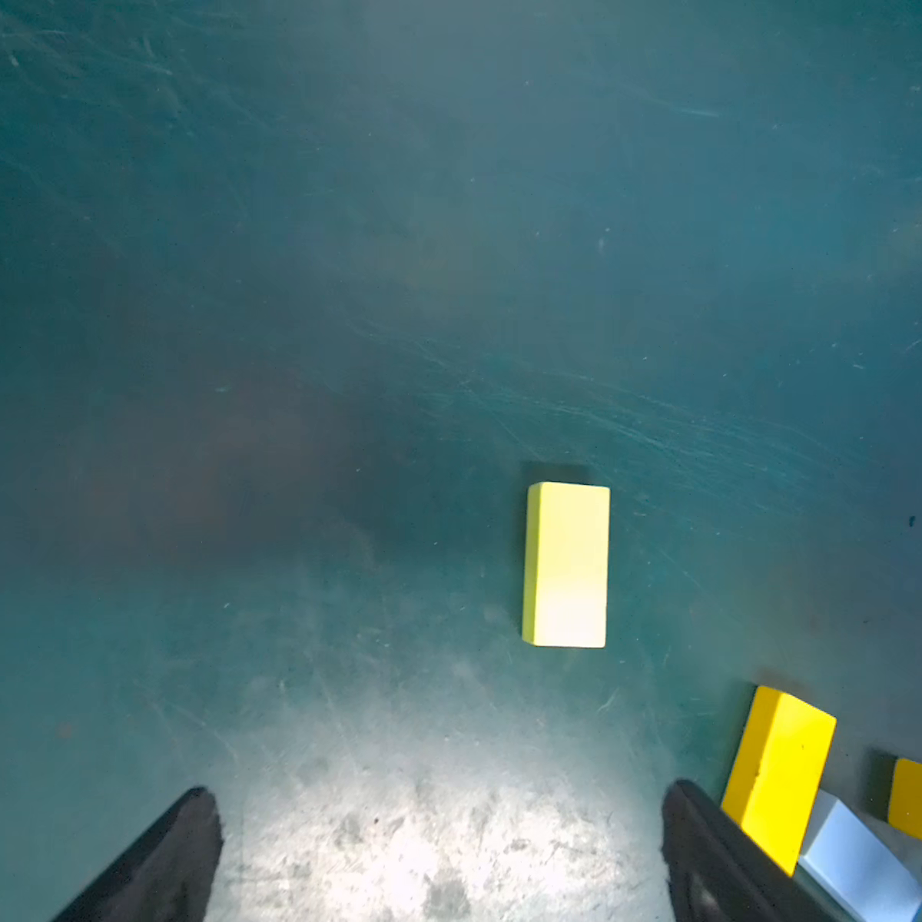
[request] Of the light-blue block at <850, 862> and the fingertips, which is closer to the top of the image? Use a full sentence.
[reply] The fingertips are closer to the top edge than the light-blue block at <850, 862>.
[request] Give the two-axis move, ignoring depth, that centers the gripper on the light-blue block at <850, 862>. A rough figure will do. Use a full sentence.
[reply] Pointing the fingers straight at the light-blue block at <850, 862> calls for a shift of 18 cm right and 15 cm down.
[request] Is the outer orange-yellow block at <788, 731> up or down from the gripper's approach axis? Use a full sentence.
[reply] To aim directly at the outer orange-yellow block at <788, 731>, the end effector must shift, in its own frame, down.
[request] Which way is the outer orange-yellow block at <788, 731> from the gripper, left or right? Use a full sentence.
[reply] The outer orange-yellow block at <788, 731> is positioned to the gripper's right.
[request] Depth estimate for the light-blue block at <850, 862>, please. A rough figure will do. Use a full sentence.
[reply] From the lens, the light-blue block at <850, 862> is about 22 cm away.
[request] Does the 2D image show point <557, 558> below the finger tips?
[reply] No.
